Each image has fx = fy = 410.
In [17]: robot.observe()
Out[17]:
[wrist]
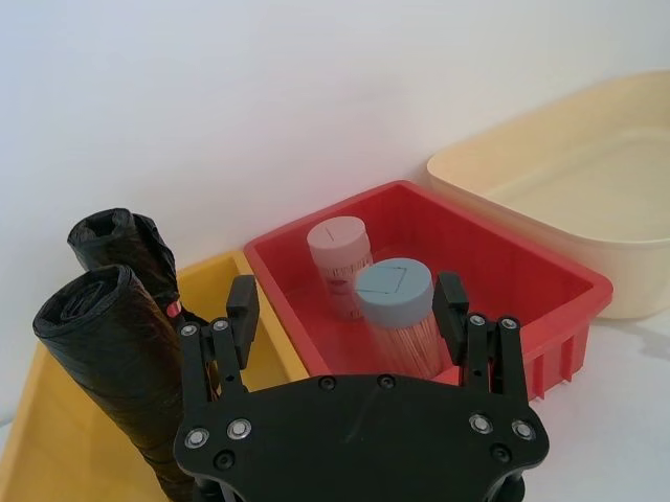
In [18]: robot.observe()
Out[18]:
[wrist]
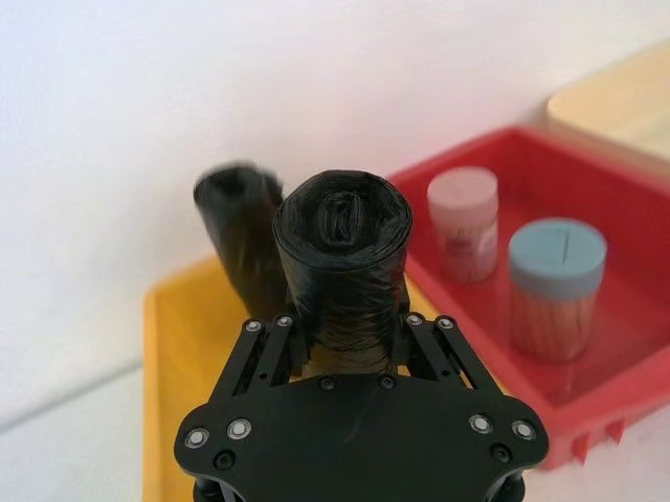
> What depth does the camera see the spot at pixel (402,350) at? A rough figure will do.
~155mm.
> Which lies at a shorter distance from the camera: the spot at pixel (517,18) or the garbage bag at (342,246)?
The garbage bag at (342,246).
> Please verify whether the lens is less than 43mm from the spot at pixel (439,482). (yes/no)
No.
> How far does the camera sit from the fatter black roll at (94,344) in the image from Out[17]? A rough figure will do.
~171mm.
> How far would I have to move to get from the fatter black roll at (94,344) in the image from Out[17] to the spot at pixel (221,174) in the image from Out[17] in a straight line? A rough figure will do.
~217mm.
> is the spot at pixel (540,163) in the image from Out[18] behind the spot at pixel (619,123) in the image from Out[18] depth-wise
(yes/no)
No.
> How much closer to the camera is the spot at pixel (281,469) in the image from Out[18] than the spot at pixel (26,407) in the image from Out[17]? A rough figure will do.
188mm.
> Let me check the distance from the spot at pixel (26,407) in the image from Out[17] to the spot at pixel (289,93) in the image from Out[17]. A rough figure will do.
~313mm.
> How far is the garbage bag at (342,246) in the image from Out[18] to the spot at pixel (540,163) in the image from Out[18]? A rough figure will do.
~309mm.
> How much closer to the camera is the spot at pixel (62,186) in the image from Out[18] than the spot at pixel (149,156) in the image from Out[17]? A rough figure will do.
65mm.
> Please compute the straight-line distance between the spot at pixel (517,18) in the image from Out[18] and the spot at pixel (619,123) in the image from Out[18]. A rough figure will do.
~193mm.
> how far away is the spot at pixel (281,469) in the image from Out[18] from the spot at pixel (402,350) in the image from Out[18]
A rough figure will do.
~74mm.
